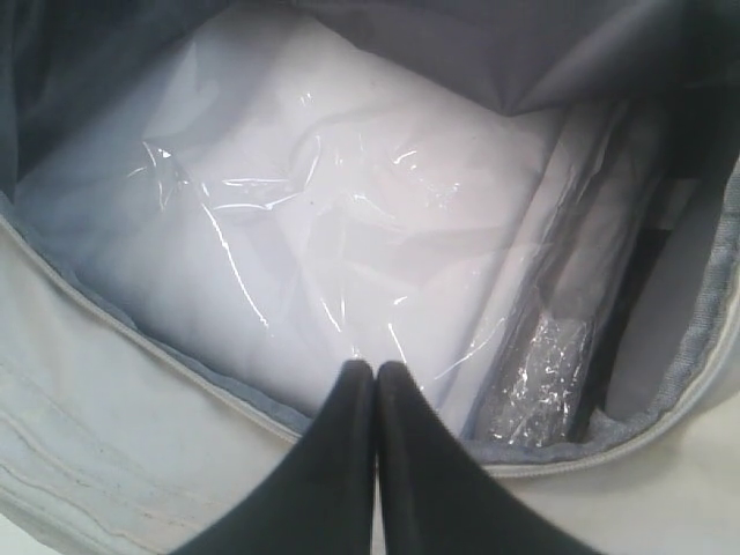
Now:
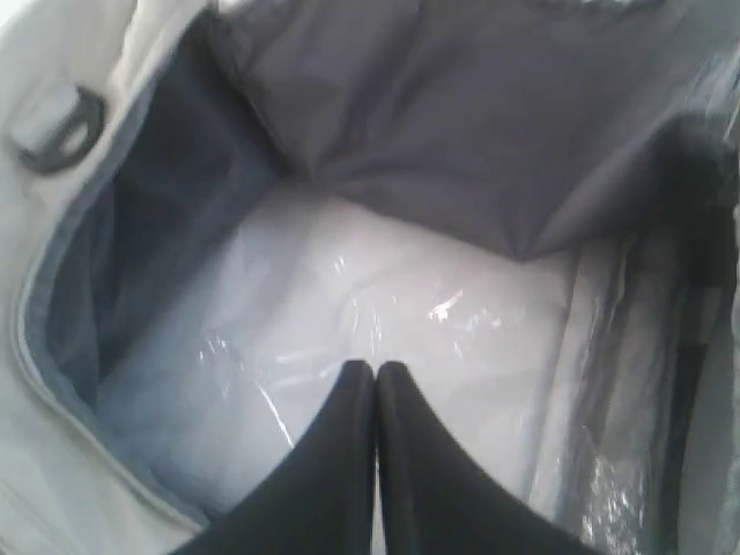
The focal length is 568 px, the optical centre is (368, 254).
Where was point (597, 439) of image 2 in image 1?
[546, 299]
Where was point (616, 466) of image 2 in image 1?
[561, 326]
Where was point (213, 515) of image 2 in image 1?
[139, 327]
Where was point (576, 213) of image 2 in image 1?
[580, 55]
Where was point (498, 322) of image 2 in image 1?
[469, 176]
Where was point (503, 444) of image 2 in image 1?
[453, 294]
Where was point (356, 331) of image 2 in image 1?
[316, 167]
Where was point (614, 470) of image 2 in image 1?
[559, 328]
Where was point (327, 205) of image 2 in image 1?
[301, 27]
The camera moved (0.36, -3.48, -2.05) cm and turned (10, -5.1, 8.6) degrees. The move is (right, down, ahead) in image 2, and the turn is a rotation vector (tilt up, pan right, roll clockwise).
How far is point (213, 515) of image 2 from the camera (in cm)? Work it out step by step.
Same point in image 1: (139, 327)
Lens distortion: small
With the camera's turn undone = (139, 327) rotated by (-10, 5.1, -8.6) degrees = (208, 458)
Parallax in y = 458 − 515 = -57 px
Pixels from centre = 458 − 254 = 204 px
Depth = (focal length × move down − pixels from centre × move ahead) / parallax = (568 × (-3.48) − 204 × (-2.05)) / (-57) = (-1976.64 − (-418.2)) / (-57) = -1558.44 / (-57) = 27.3 cm
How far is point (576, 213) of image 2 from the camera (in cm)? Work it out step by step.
Same point in image 1: (580, 55)
Lens distortion: small
With the camera's turn undone = (580, 55) rotated by (-10, 5.1, -8.6) degrees = (603, 124)
Parallax in y = 124 − 213 = -89 px
Pixels from centre = 124 − 254 = -130 px
Depth = (focal length × move down − pixels from centre × move ahead) / parallax = (568 × (-3.48) − (-130) × (-2.05)) / (-89) = (-1976.64 − 266.5) / (-89) = -2243.14 / (-89) = 25.2 cm
